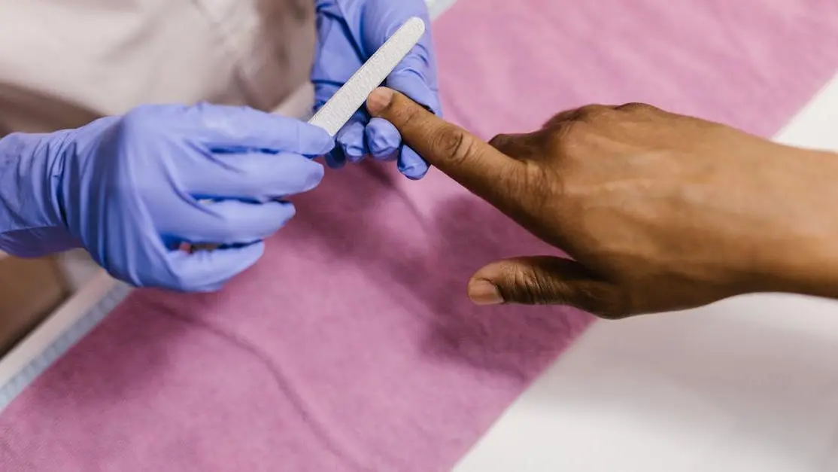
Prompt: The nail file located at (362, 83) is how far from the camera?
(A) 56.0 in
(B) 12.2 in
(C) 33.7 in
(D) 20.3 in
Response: (D)

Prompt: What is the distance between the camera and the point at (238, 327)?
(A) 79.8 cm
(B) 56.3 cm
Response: (B)

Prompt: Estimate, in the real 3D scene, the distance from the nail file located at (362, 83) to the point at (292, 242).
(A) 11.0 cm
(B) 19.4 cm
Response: (A)

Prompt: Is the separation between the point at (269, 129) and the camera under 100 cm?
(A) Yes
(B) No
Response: (A)

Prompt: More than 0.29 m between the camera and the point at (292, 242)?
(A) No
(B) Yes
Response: (B)

